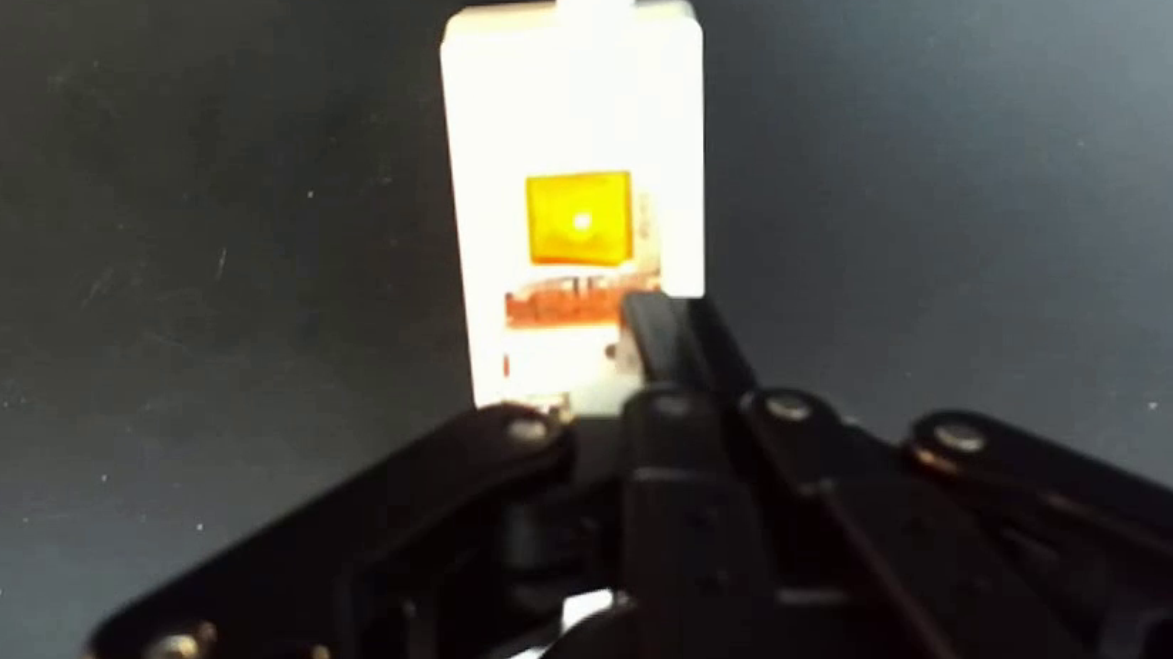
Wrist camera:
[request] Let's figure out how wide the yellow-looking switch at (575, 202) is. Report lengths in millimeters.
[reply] The yellow-looking switch at (575, 202) measures 20 millimeters across.
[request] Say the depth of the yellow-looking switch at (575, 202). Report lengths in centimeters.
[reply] Seen from the camera, the yellow-looking switch at (575, 202) lies at a depth of 20.0 centimeters.
